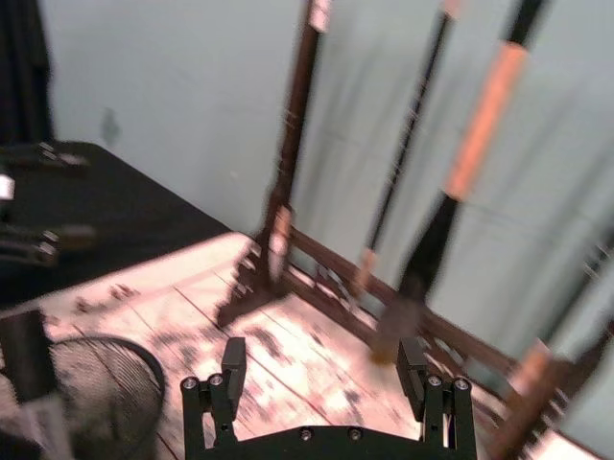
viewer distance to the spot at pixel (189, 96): 550mm
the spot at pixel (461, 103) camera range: 329mm
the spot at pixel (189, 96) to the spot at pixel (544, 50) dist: 444mm
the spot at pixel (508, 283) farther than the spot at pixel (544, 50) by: 57mm
